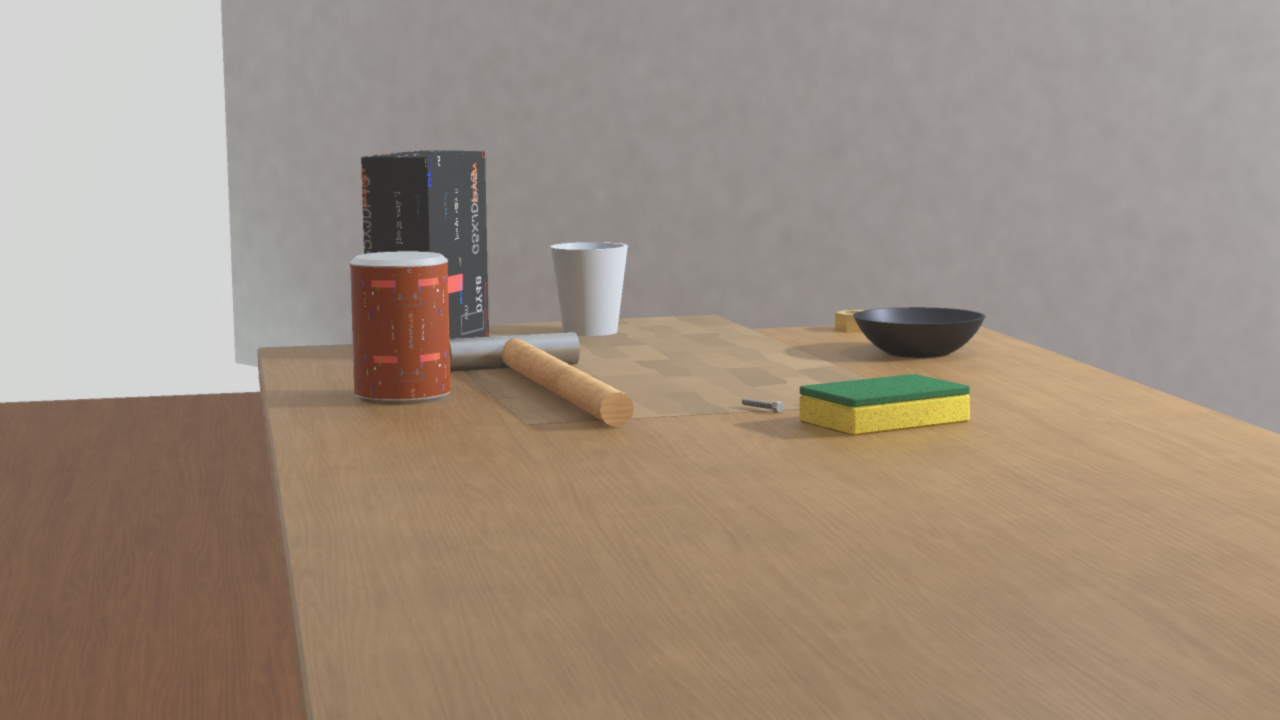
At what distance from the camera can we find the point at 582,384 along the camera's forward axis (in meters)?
1.530

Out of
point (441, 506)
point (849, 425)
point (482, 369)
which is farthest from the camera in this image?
point (482, 369)

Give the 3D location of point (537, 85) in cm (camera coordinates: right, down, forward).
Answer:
(-26.9, -72.1, 550.3)

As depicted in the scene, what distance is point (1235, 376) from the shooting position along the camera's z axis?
4.089m

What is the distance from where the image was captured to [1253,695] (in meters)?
0.864

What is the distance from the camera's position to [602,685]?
0.887 metres

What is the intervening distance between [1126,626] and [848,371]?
764 mm

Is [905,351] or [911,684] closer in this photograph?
[911,684]

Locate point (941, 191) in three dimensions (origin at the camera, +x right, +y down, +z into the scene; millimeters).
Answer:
(658, -367, 4566)

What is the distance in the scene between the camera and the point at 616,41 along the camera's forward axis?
5264 mm

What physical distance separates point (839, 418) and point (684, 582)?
0.418 m

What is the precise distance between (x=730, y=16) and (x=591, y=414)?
357.0 cm

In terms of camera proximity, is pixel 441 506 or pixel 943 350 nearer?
pixel 441 506

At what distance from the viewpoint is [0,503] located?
4677mm

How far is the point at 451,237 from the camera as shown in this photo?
1827mm

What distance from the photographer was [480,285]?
1.881 metres

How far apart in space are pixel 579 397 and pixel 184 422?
169.69 inches
